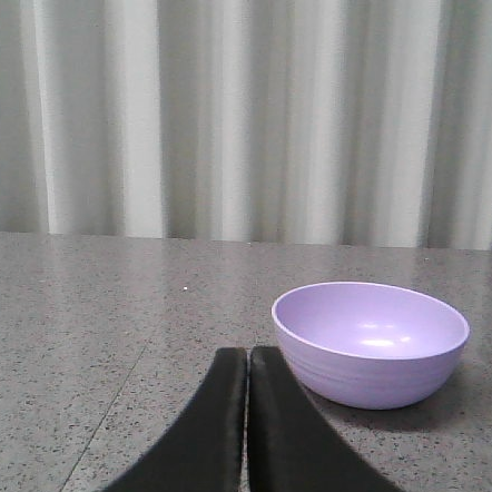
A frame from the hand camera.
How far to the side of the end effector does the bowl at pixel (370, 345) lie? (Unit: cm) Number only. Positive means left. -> -9.8
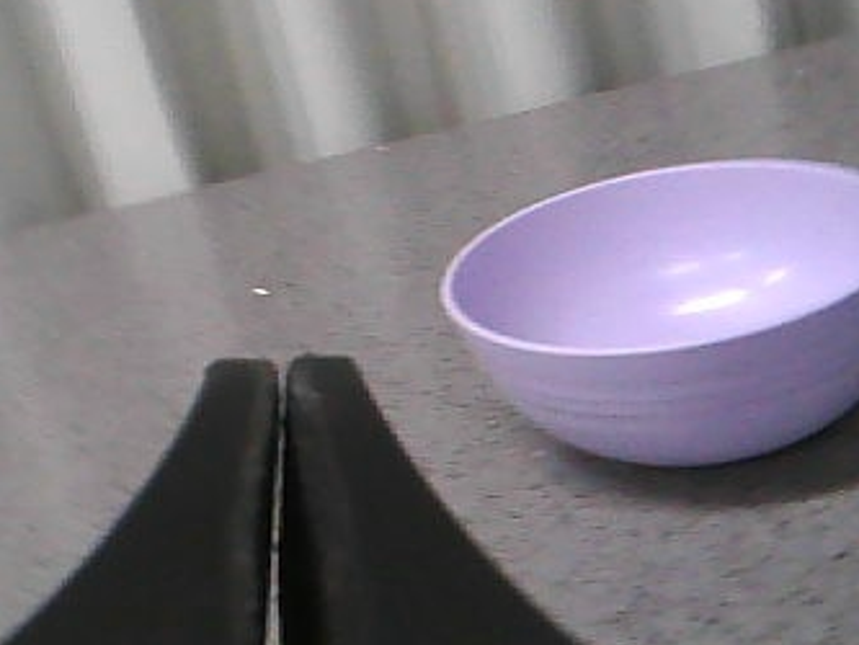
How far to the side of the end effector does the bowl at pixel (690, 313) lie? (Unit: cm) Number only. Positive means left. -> -13.8
